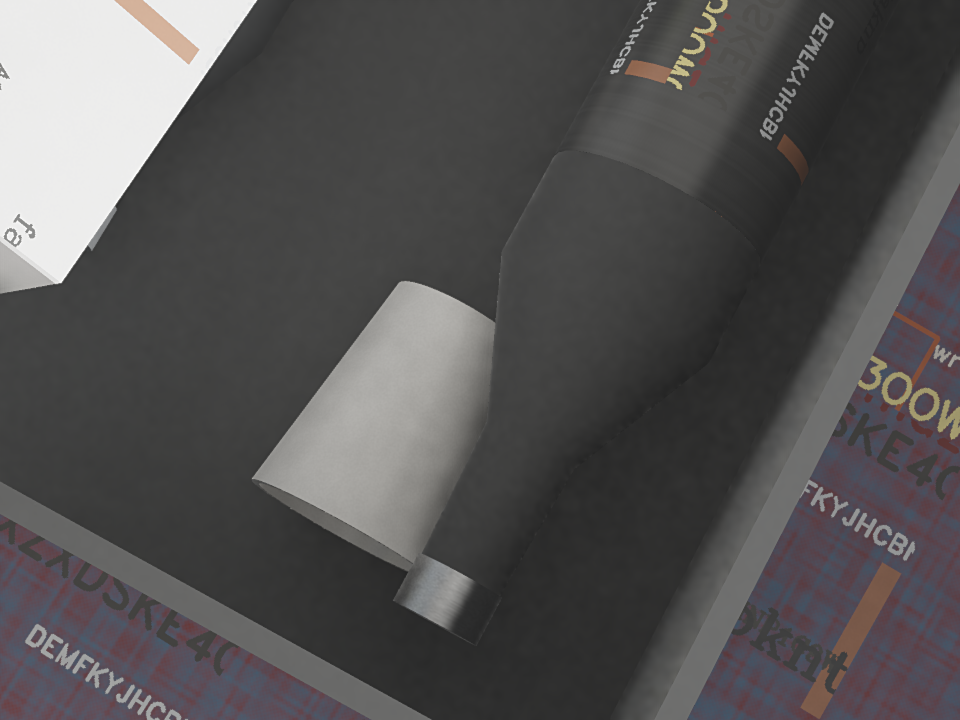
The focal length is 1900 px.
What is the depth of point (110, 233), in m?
0.689
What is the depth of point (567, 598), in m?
0.661
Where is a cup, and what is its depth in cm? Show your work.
Position in the image: (390, 426)
Endpoints: (328, 378), (467, 458)
Apparent span = √((467 - 328)² + (458 - 378)²) = 160 px
Real span ≈ 5.3 cm
Distance from the camera = focal length × real span / apparent span = 1900 × 5.3 / 160 = 62.9 cm
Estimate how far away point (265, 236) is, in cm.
68.9
